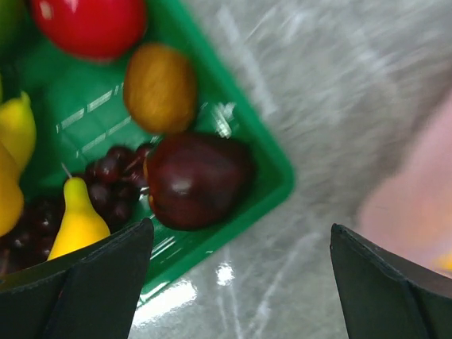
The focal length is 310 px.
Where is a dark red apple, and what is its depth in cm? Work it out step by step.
Location: (195, 179)
Opposite edges: (147, 183), (253, 177)
Apparent size = sqrt((253 - 147)**2 + (183 - 177)**2) = 106 px
Actual size ~ 8.1 cm
Distance from the camera = focal length * actual size / apparent size = 310 * 8.1 / 106 = 23.7 cm
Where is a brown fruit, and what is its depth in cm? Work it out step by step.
Location: (160, 88)
Opposite edges: (160, 43), (160, 134)
Apparent size = 134 - 43 = 91 px
Actual size ~ 6.7 cm
Distance from the camera = focal length * actual size / apparent size = 310 * 6.7 / 91 = 22.8 cm
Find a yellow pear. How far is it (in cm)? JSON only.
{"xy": [75, 223], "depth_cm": 19.7}
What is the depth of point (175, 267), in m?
0.223
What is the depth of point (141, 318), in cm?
28.2
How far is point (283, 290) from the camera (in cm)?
30.6
